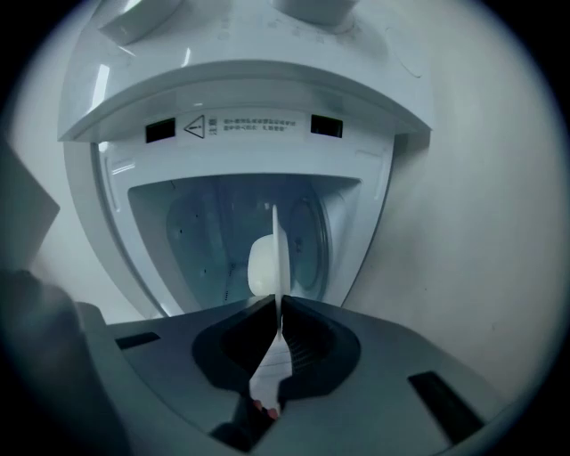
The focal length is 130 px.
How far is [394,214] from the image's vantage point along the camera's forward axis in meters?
0.12

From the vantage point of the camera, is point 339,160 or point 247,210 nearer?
point 339,160

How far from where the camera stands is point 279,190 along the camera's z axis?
1.068 ft

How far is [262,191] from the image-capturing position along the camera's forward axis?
32.7 cm

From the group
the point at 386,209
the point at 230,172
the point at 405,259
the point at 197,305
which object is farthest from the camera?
the point at 197,305

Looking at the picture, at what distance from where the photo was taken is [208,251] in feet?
0.93

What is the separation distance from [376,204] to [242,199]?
295 millimetres

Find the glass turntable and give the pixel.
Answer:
(307, 236)

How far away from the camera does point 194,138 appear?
0.06m

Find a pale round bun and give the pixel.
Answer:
(260, 266)

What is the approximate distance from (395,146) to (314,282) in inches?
8.36

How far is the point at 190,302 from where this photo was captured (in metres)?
0.13

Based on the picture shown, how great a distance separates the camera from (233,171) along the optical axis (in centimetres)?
7.4

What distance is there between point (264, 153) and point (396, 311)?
0.618 feet

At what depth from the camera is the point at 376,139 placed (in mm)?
81

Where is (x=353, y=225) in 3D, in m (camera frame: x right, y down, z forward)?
(0.064, -0.001, 0.120)

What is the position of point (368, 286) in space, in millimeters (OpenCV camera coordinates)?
(107, 77, 150)

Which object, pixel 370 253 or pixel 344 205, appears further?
pixel 370 253

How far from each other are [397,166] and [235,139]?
145 millimetres

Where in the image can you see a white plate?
[279, 249]
